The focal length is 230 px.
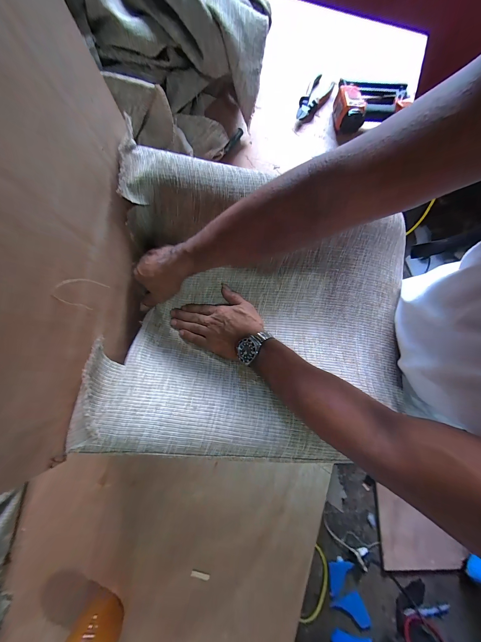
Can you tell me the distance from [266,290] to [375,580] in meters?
1.450

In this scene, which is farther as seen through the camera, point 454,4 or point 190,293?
point 454,4

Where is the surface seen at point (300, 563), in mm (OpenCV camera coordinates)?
(120, 482, 466)

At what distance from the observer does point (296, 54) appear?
2.862 feet

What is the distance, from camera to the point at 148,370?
37.2 cm

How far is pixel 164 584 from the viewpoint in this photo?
0.446 m

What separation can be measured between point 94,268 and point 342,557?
1.450 metres

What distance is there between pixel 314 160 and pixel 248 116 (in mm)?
457

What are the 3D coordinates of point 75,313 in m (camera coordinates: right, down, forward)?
(-0.205, -0.010, 0.291)

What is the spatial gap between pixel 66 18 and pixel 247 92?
40.9cm

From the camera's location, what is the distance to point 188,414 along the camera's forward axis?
1.089ft

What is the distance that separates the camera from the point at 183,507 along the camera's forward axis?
46.7 centimetres

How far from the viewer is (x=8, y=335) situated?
0.707 feet

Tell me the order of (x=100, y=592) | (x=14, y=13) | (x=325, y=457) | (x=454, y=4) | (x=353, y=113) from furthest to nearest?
(x=454, y=4)
(x=353, y=113)
(x=100, y=592)
(x=325, y=457)
(x=14, y=13)

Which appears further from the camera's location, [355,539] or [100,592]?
[355,539]

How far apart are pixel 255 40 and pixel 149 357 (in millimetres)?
695

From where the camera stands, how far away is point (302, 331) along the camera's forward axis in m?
0.447

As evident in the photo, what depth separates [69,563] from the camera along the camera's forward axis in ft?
1.429

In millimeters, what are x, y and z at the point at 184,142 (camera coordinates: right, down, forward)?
(-128, -407, 535)

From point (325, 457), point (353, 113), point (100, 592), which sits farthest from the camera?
point (353, 113)

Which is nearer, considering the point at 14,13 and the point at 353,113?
the point at 14,13

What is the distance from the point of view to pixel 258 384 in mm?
386

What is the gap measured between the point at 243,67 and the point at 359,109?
11.44 inches
